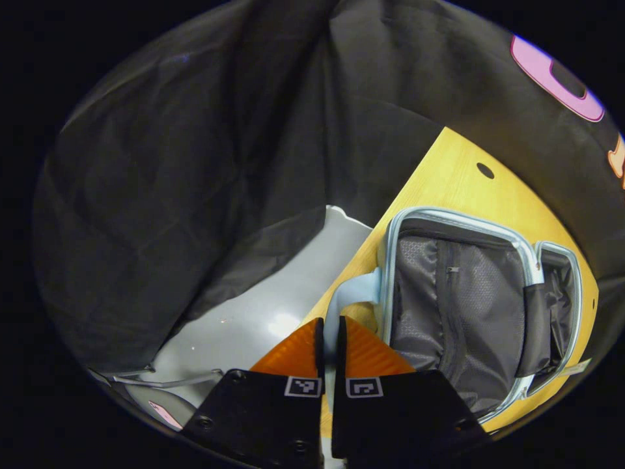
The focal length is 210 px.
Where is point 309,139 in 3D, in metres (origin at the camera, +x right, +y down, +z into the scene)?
(-0.015, -0.320, 0.559)

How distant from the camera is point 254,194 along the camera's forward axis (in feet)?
1.821

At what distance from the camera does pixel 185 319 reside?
2.232 ft

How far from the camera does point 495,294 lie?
16.2cm

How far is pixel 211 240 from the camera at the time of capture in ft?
1.711

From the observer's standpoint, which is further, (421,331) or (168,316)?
(168,316)

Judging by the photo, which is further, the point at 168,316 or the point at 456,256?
the point at 168,316

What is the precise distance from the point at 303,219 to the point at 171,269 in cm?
51.4

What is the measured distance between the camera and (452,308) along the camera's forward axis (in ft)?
0.543

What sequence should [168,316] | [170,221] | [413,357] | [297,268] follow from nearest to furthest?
[413,357] → [170,221] → [168,316] → [297,268]

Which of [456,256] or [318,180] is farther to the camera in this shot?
[318,180]

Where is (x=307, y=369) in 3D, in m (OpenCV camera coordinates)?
(-0.004, 0.071, 0.079)

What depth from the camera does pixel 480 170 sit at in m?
0.352

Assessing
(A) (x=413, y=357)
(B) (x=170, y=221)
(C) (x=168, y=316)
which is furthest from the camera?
(C) (x=168, y=316)

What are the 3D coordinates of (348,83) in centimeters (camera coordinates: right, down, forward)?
(8.6, -49.3, 44.3)

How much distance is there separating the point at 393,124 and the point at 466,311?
599 mm

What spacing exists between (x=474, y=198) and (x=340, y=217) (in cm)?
78.4

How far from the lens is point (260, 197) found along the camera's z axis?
1.921 ft

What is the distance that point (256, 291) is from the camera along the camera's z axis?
2.811ft

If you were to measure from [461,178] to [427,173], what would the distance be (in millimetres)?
94

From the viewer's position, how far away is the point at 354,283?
0.158 metres

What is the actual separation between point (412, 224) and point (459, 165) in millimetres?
316

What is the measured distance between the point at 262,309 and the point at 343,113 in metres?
0.893
